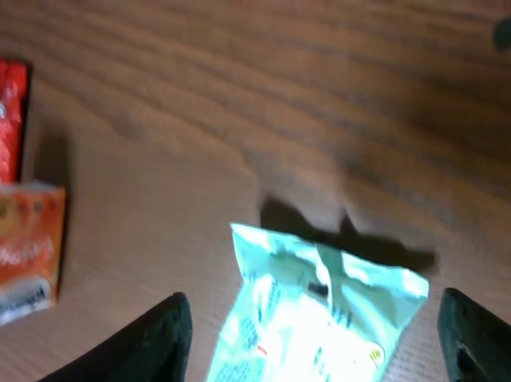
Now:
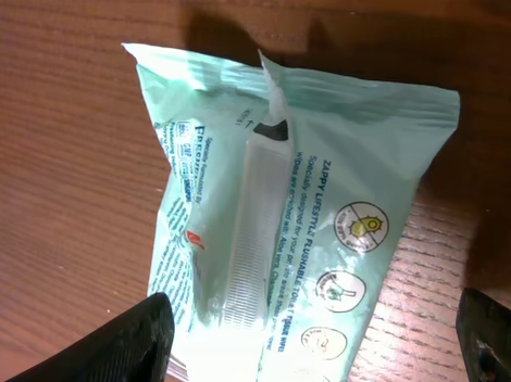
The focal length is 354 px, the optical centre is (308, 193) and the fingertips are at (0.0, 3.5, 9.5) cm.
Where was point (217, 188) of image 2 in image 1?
[282, 321]
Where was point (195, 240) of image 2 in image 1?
[261, 351]
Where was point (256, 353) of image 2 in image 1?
out of view
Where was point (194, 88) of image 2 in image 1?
[268, 252]
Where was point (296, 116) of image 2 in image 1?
[333, 281]
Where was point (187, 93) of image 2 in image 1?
[264, 255]
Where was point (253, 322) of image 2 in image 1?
out of view
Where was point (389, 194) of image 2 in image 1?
[385, 337]
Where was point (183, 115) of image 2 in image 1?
[262, 270]
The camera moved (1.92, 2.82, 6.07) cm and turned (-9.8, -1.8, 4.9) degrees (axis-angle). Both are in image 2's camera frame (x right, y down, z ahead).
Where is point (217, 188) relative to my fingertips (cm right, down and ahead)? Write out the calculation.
Match in image 1: (282, 321)
Lens distortion: small
Without the rotation = (282, 321) rotated by (9.8, 1.8, -4.9) degrees = (302, 257)
Shift in x = 302 - 217 = 85 px
Pixels from centre = 302 - 308 = -6 px
Depth = (focal length * move right - pixels from centre * move ahead) / shift = (354 * 1.92 - (-6) * 6.07) / 85 = (679.68 - (-36.42)) / 85 = 716.1 / 85 = 8.4 cm
Right of the camera = (x - centre x) * depth / focal length = (217 - 308) * 8.4 / 354 = -2.2 cm
Down from the camera = (y - centre y) * depth / focal length = (188 - 193) * 8.4 / 354 = -0.1 cm
Offset = (right, down, depth) - fingertips = (-2.2, -0.1, 8.4) - (0.0, 3.5, 9.5) = (-2.2, -3.6, -1.1) cm
Between the fingers? no
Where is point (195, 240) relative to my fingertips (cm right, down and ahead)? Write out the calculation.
Match in image 1: (261, 351)
Lens distortion: small
Without the rotation = (261, 351) rotated by (9.8, 1.8, -4.9) degrees = (285, 285)
Shift in x = 285 - 195 = 90 px
Pixels from centre = 285 - 308 = -23 px
Depth = (focal length * move right - pixels from centre * move ahead) / shift = (354 * 1.92 - (-23) * 6.07) / 90 = (679.68 - (-139.61)) / 90 = 819.29 / 90 = 9.1 cm
Right of the camera = (x - centre x) * depth / focal length = (195 - 308) * 9.1 / 354 = -2.9 cm
Down from the camera = (y - centre y) * depth / focal length = (240 - 193) * 9.1 / 354 = 1.2 cm
Offset = (right, down, depth) - fingertips = (-2.9, 1.2, 9.1) - (0.0, 3.5, 9.5) = (-2.9, -2.3, -0.4) cm
Between the fingers? no
